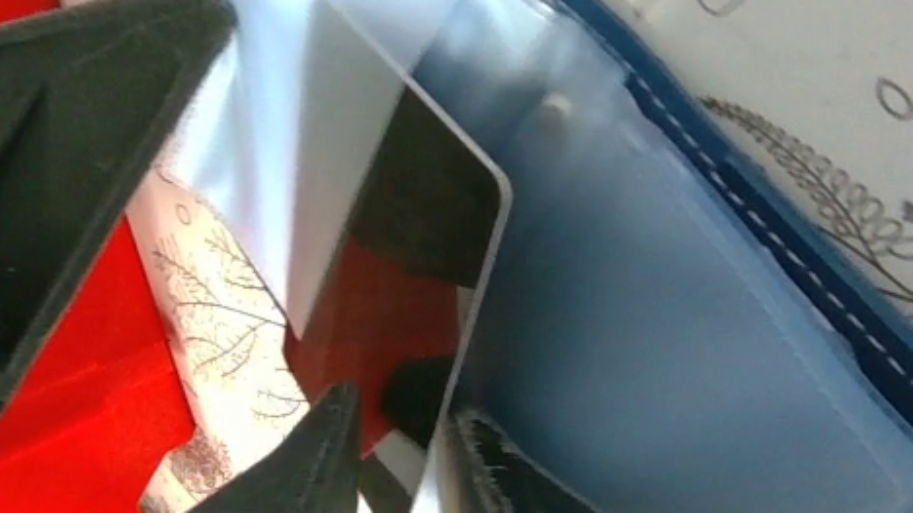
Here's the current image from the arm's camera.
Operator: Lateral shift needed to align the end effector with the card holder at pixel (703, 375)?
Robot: 4.0 cm right
